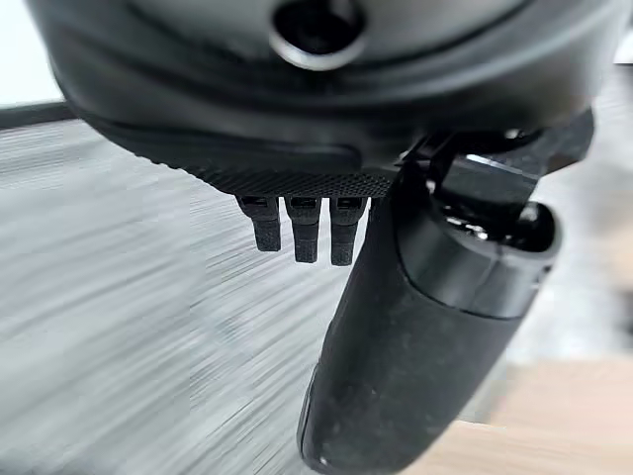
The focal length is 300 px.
I want to know how far point x=131, y=181 is from the camera. Reply in plain English.
Approximately 612mm.

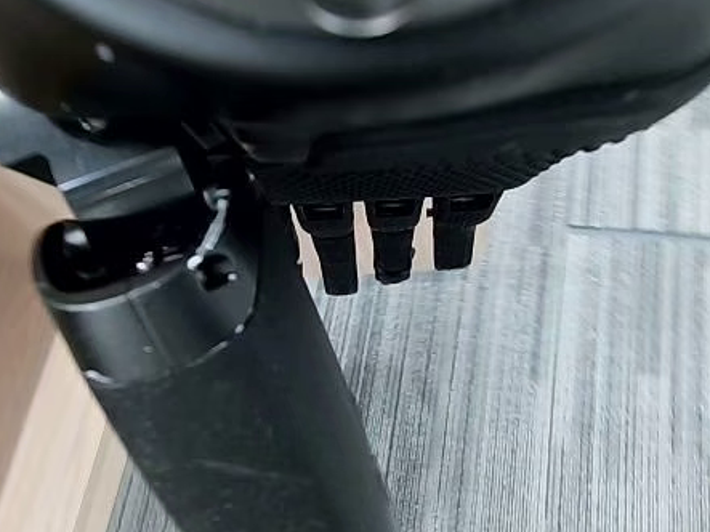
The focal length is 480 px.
I want to know how far point x=55, y=193 is from the camera. Reply in plain English.
Approximately 384mm.

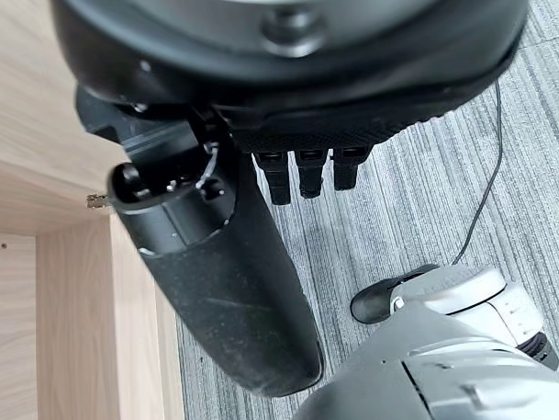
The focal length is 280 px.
I want to know how far point x=28, y=260 is from the camera. Reply in plain English.
Approximately 594mm.

